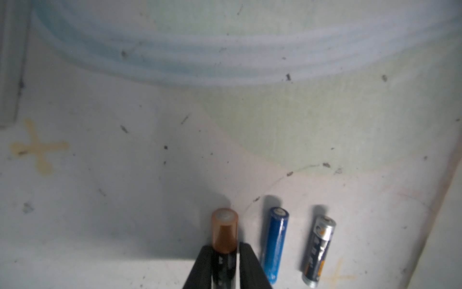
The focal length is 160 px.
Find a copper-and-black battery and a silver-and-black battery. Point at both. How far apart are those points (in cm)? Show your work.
Copper-and-black battery: at (224, 232), depth ≈ 8.2 cm
Silver-and-black battery: at (318, 250), depth ≈ 9.4 cm
Offset in the image plane ≈ 5.7 cm
Depth offset = 9.4 − 8.2 = 1.2 cm
Straight-line distance = √(offset in the image plane² + depth offset²) = √(5.7² + 1.2²) = 5.8 cm
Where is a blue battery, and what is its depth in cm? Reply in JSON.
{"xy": [274, 245], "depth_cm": 8.8}
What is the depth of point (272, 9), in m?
0.068
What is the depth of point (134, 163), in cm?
7.8
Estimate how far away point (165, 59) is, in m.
0.069
